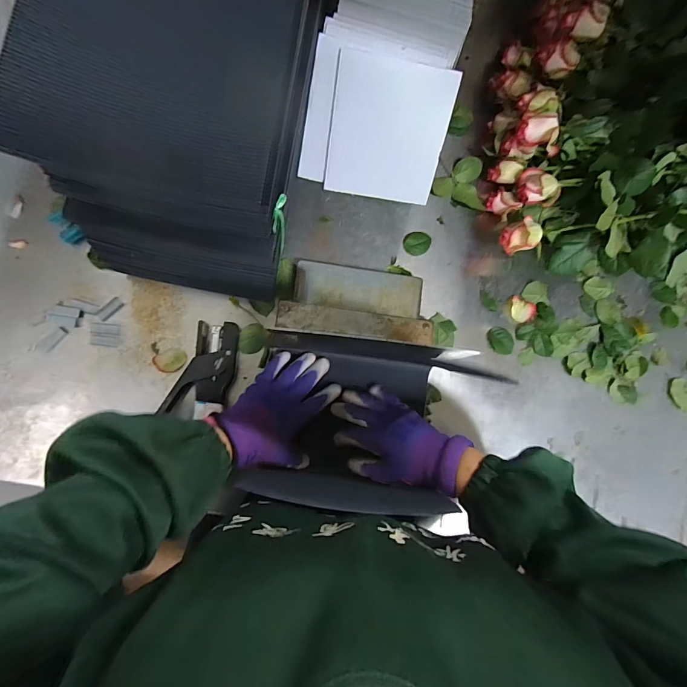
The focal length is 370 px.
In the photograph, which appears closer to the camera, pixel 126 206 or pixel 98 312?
pixel 126 206

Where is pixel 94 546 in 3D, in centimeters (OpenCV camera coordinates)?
(-17.5, 14.3, 26.2)

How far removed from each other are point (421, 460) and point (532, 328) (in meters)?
0.301

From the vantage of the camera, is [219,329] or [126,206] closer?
[126,206]

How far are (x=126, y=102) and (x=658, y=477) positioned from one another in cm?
85.0

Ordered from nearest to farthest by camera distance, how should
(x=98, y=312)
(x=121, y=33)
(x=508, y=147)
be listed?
(x=121, y=33) < (x=98, y=312) < (x=508, y=147)

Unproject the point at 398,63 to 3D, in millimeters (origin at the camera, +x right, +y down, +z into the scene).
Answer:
(69, -352, 467)

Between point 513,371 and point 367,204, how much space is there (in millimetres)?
333

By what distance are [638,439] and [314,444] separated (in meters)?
0.511

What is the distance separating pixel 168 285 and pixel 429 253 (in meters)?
0.377

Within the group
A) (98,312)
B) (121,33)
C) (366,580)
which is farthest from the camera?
(98,312)

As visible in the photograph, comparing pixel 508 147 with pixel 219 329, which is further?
pixel 508 147

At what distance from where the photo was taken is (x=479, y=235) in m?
0.579

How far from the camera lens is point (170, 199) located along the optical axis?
0.382 meters

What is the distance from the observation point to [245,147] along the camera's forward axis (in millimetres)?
395

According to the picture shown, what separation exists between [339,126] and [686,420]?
70.0 cm

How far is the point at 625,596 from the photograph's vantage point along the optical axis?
260mm

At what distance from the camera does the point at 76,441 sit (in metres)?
0.306

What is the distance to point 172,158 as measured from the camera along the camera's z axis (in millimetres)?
366

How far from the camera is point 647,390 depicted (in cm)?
58.9

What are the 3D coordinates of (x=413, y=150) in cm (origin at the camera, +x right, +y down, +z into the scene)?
(9.7, -26.8, 51.8)

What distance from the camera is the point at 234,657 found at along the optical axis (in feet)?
0.521

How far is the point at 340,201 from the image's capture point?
55.1 cm
